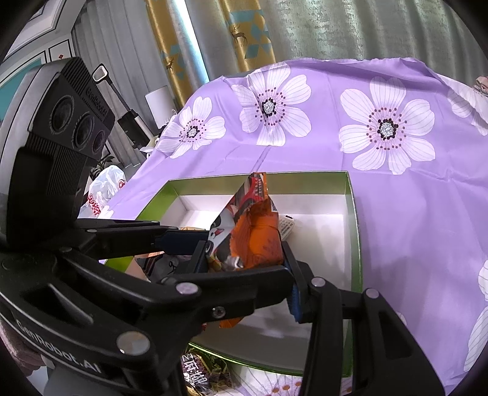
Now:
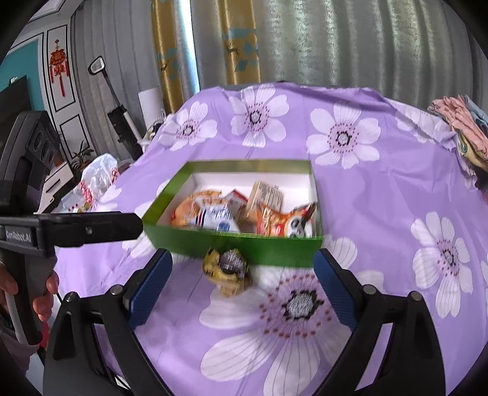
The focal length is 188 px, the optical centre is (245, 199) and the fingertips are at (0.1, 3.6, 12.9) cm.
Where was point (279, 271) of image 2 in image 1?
[276, 375]
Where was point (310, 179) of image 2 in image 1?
[347, 201]
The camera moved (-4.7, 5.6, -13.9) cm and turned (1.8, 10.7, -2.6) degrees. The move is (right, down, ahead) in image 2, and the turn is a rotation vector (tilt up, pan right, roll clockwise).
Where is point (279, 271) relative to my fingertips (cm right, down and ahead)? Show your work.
Match in image 1: (276, 375)
Lens distortion: too large to triangulate
Depth by eye ≈ 24.7 cm
Right of the camera ≈ 4.8 cm
Down from the camera ≈ 10.2 cm
From the fingertips = (right, down, depth) − fingertips = (4.8, 10.2, 24.7) − (0.1, 3.6, 12.9) = (4.7, 6.6, 11.8) cm
Would closing now pinch that exact spot? no
